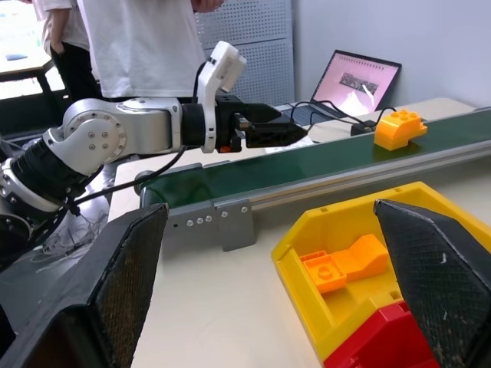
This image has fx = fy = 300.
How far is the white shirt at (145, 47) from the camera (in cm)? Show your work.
Actual size ≈ 33.4 cm
Edge pixels: (91, 49), (200, 46)
Size in the image = √((200 − 91)² + (49 − 46)²) = 109 px
Depth = focal length × actual size / size in the image = 300 × 33.4 / 109 = 91.9 cm
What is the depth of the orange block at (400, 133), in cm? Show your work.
Actual size ≈ 4.5 cm
Edge pixels: (388, 115), (407, 144)
Size in the image = √((407 − 388)² + (144 − 115)²) = 35 px
Depth = focal length × actual size / size in the image = 300 × 4.5 / 35 = 38.6 cm
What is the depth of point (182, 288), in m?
0.325
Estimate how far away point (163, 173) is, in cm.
39.0
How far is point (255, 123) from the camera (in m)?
0.337
